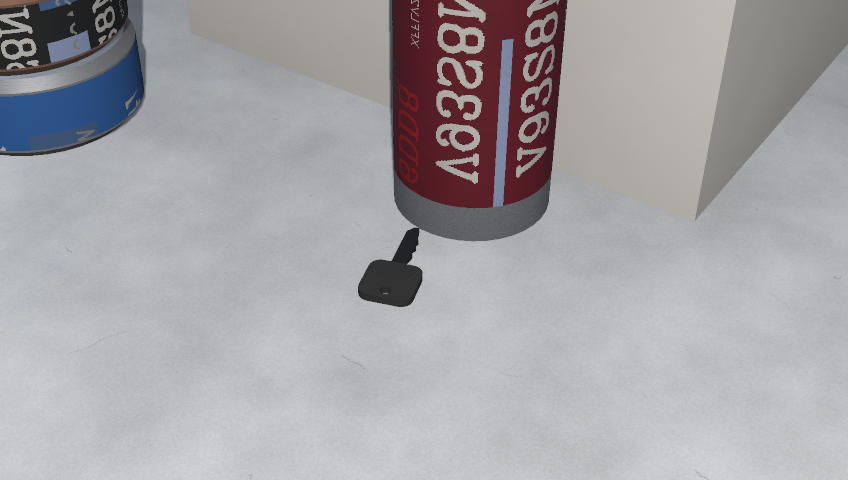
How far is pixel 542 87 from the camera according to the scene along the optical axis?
393 mm

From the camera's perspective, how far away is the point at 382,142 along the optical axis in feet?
1.557

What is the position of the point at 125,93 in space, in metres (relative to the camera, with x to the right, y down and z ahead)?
(-0.123, -0.060, 0.474)

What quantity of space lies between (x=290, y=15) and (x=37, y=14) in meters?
0.114

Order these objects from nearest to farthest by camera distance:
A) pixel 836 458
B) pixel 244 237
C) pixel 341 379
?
pixel 836 458 < pixel 341 379 < pixel 244 237

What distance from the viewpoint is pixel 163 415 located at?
1.151 feet

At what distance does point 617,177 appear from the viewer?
0.444 metres

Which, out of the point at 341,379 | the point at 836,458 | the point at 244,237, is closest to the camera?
the point at 836,458

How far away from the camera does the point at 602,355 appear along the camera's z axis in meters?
0.374

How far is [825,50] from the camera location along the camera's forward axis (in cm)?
51.3

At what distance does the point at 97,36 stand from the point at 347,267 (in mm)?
142

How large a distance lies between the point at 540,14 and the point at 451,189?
0.235 ft

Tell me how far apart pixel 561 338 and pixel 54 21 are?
0.225m

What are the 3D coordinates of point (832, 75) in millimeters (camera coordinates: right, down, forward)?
(186, -75, 523)

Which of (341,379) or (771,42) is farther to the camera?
(771,42)

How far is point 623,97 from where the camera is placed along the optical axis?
1.389 ft

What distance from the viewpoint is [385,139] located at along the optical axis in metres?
0.476

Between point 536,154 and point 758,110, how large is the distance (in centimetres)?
10.3

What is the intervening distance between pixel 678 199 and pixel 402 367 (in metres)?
0.133

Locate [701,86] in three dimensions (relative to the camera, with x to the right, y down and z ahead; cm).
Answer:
(9.7, -5.4, 40.2)

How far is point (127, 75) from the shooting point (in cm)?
47.3

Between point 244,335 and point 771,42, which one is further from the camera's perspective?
point 771,42
